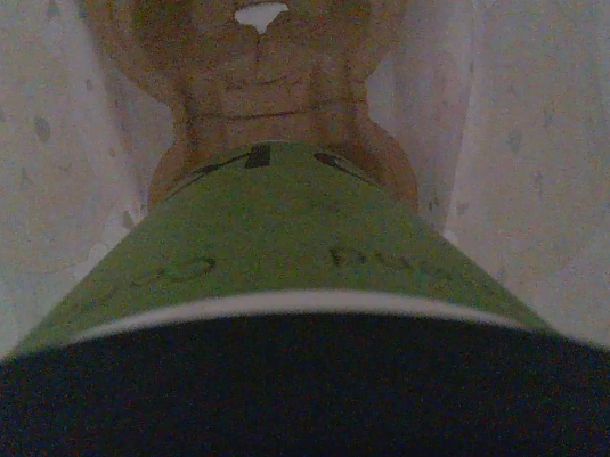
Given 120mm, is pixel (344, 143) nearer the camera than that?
no

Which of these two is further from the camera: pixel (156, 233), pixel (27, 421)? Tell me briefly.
Farther: pixel (156, 233)

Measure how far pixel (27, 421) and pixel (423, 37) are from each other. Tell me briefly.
Roughly 194mm.

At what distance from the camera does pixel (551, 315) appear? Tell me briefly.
256mm.

